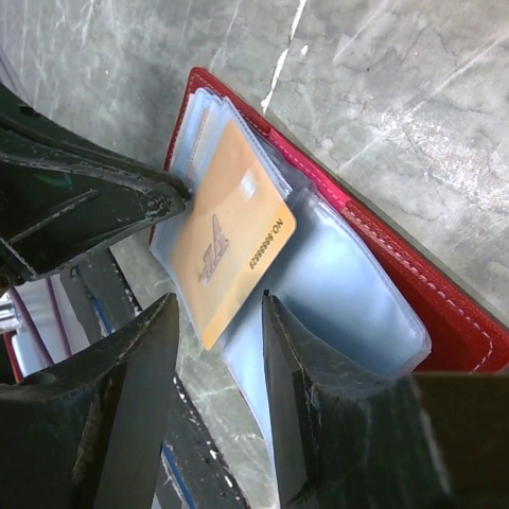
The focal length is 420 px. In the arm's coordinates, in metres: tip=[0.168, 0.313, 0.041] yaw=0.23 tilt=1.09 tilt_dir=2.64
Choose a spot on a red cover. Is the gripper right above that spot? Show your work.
Red cover: at (471, 341)
Going straight down, the gripper lands at: (242, 298)
Error right in the image ≈ 0.075 m
Error up in the image ≈ 0.007 m, after correcting for the viewing angle (in raw pixels, the point is below the landing spot)
Image right, in the arm's axes = (cos(yaw), sin(yaw)) = (cos(0.23), sin(0.23)) = (0.974, 0.228)
Image up, in the arm's axes = (-sin(yaw), cos(yaw)) = (-0.228, 0.974)
Move = error right · image right + error up · image up = 0.075 · (0.974, 0.228) + 0.007 · (-0.228, 0.974) = (0.071, 0.024) m
Goal = tip + move = (0.168, 0.313) + (0.071, 0.024) = (0.239, 0.337) m
Distance to move = √(0.071² + 0.024²) = 0.075 m
Lined up (within 0.02 m)? 0.075 ≥ 0.02, so no
